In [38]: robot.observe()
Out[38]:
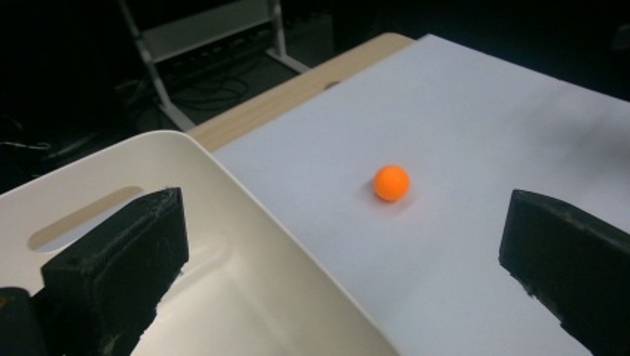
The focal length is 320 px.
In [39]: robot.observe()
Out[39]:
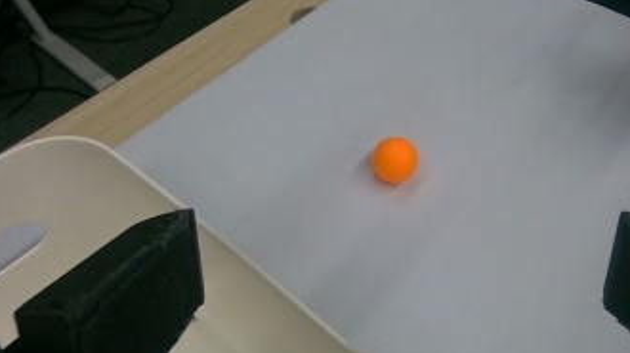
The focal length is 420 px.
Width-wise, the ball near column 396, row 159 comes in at 4.2 cm.
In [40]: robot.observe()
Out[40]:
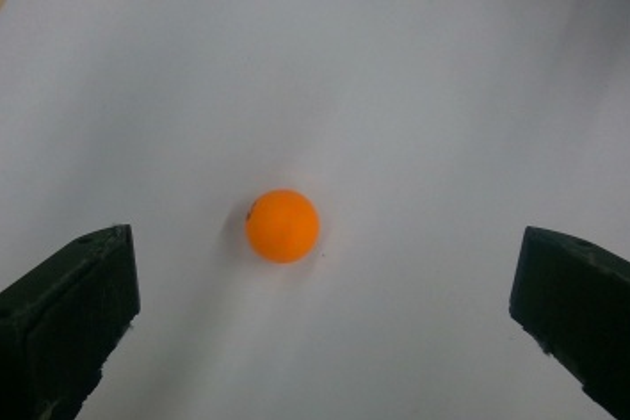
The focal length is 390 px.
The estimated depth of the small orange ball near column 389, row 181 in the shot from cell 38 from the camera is 35.4 cm.
